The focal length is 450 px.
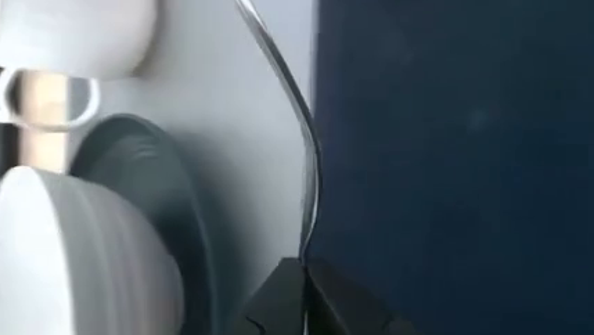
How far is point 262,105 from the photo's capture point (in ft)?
0.718

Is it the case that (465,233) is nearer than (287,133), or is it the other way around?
(465,233)

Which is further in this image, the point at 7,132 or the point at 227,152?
the point at 7,132

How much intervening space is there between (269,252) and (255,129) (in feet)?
0.196

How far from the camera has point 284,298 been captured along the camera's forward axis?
0.080 metres

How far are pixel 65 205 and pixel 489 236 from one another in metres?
0.163

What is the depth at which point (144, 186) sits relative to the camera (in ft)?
0.875

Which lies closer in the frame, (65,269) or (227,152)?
(65,269)

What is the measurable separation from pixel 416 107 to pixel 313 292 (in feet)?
0.313

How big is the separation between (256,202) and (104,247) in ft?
0.240

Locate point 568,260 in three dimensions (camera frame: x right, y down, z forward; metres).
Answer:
(0.074, 0.026, 0.127)

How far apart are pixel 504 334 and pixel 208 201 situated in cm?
15.9

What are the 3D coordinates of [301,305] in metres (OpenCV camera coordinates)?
(0.001, 0.024, 0.078)

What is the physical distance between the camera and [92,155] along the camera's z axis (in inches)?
10.97

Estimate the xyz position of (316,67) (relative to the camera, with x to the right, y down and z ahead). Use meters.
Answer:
(0.008, -0.042, 0.195)

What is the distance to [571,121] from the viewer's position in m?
0.129

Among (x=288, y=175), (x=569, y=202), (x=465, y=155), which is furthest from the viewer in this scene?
(x=288, y=175)

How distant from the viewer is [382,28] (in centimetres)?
17.3

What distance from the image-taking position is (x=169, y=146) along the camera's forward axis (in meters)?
0.213

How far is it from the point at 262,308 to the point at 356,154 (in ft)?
0.362

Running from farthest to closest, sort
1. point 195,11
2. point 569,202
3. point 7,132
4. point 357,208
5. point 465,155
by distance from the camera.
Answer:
point 7,132 → point 195,11 → point 357,208 → point 465,155 → point 569,202

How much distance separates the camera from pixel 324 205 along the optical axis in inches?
7.38

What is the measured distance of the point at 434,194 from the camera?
0.156m
